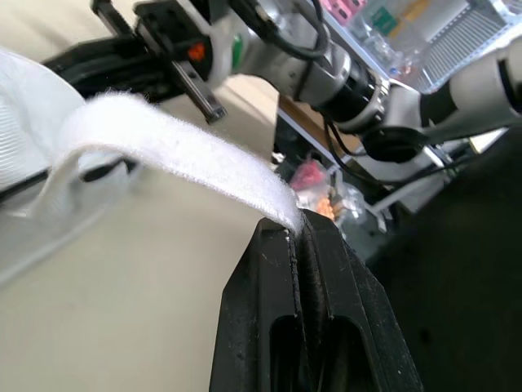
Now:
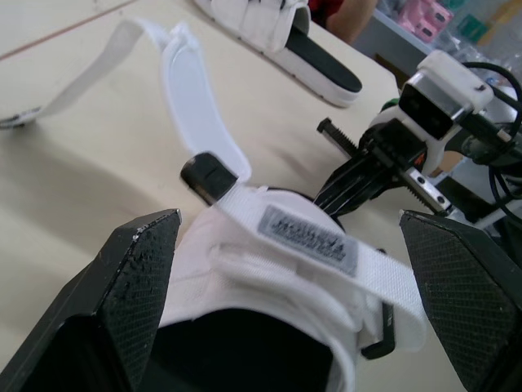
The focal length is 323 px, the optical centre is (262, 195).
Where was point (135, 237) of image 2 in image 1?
on the gripper
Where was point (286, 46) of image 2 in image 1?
out of view
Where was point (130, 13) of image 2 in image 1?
out of view
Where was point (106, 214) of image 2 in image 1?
out of view
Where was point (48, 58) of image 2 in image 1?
out of view
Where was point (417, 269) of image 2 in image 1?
on the gripper
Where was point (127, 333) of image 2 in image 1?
on the gripper
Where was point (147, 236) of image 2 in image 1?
on the gripper
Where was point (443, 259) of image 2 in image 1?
on the gripper
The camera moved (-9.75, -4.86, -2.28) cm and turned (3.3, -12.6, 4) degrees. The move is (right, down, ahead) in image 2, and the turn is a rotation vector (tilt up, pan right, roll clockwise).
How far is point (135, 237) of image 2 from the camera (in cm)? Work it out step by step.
In image 1: it moves with the camera, so can't triangulate
Depth by eye ≈ 7.1 cm
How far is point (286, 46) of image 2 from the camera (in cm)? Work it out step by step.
In image 1: out of view, so can't triangulate
Depth by eye ≈ 39.4 cm
